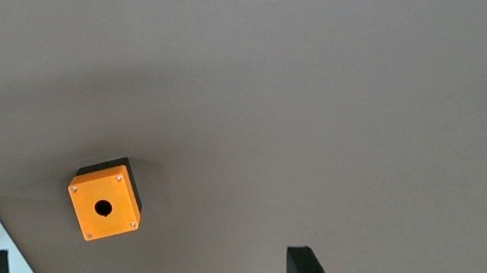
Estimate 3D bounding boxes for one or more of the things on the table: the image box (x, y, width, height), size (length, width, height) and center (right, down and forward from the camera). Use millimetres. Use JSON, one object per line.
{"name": "orange box", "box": [68, 158, 73, 83], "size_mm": [86, 82, 63], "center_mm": [-177, 77, 619]}

